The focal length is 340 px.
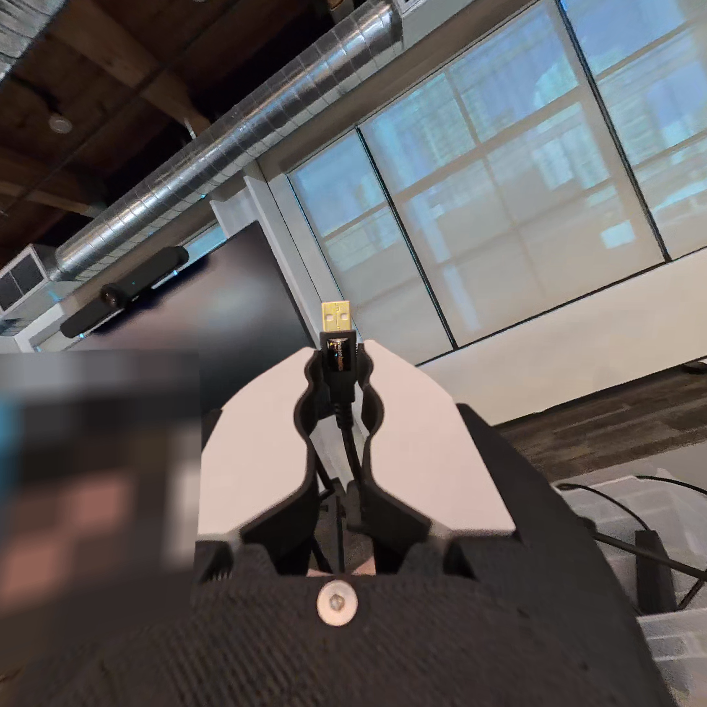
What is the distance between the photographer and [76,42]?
175.5 cm

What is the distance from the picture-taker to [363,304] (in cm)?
306.3

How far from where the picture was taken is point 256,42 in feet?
8.05

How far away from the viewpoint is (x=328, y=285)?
3044mm

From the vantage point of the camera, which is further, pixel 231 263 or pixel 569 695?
pixel 231 263

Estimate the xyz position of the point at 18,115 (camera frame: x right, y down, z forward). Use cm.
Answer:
(-221.7, -156.3, 222.1)

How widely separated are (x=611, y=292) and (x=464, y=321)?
1.02 meters

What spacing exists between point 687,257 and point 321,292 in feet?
8.69

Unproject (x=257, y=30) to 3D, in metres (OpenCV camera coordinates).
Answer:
(-0.665, -2.200, 2.386)

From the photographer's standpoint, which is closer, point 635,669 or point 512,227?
point 635,669

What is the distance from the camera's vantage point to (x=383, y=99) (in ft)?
9.06

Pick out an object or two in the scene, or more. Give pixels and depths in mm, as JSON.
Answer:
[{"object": "USB plug", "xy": [336, 335], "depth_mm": 139}]

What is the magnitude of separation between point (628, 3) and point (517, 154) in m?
1.04

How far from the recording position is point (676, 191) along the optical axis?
2458 mm

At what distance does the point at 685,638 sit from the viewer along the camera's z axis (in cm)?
30.0

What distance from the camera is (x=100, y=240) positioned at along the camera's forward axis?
2.67 metres

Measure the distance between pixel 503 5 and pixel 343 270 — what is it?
207.0 cm
